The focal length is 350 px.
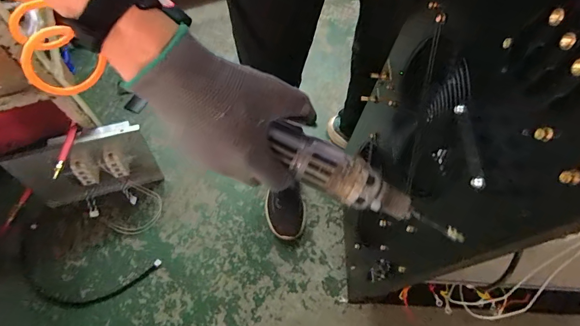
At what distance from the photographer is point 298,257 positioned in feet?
3.09

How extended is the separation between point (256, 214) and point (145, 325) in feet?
1.28

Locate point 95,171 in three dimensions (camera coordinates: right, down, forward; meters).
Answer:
(-0.518, 0.022, 0.892)

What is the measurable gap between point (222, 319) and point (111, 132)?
540mm

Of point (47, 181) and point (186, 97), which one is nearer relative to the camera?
point (186, 97)

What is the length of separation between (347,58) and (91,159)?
3.004 ft

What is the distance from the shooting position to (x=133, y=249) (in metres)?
0.91

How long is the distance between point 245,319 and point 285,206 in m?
0.30

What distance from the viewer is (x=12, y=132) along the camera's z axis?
93.8cm

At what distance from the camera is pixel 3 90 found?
0.67 meters

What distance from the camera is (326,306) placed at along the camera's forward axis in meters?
0.89

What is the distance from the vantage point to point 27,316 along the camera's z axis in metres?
0.81

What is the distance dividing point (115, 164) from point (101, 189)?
0.384 feet

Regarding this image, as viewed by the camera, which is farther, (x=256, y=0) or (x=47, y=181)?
(x=47, y=181)

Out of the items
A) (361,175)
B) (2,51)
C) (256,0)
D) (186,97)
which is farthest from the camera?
(2,51)

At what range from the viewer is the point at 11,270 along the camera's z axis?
841 mm

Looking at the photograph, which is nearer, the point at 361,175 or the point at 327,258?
the point at 361,175

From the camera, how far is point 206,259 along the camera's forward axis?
36.21 inches

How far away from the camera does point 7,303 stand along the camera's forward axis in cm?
80.3

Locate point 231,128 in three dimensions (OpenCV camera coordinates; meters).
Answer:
(-0.043, -0.026, 0.253)

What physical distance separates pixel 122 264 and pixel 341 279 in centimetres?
57.4

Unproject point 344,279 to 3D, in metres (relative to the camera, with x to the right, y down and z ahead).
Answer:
(0.140, 0.303, 0.930)

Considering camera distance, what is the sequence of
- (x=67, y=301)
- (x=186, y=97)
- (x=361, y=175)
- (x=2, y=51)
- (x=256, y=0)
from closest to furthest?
(x=186, y=97)
(x=361, y=175)
(x=256, y=0)
(x=2, y=51)
(x=67, y=301)
